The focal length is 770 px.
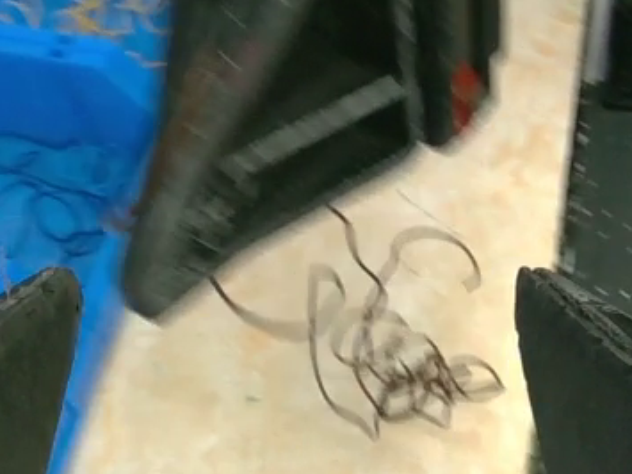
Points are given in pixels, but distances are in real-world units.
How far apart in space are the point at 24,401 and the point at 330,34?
10.0cm

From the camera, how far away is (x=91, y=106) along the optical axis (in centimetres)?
49.9

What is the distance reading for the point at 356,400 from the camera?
18.69 inches

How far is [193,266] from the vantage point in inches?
6.57

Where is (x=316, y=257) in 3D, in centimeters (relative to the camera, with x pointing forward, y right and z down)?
(51.8, -0.1, 1.3)

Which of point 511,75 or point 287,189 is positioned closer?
point 287,189

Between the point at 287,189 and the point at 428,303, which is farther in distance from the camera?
the point at 428,303

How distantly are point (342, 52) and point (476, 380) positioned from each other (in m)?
0.341

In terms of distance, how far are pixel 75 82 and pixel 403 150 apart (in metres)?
0.347

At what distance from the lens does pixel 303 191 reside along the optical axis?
0.591 feet

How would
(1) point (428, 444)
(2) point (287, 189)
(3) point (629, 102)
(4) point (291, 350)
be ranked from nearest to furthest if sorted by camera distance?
(2) point (287, 189) < (1) point (428, 444) < (4) point (291, 350) < (3) point (629, 102)

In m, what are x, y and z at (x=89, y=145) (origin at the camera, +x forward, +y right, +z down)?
(0.552, -0.165, -0.067)

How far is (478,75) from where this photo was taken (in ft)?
0.590

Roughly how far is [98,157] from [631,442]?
502 millimetres

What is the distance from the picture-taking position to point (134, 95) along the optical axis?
0.480 m

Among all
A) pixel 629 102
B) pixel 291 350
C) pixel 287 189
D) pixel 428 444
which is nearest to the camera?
pixel 287 189

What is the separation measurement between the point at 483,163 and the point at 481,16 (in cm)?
38.0

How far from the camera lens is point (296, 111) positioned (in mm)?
170

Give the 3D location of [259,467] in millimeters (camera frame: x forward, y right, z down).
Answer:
(462, -34, 135)

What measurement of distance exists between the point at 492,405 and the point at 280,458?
0.130 m

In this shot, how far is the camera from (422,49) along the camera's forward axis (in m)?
0.170

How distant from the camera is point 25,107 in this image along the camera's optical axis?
52.7 cm
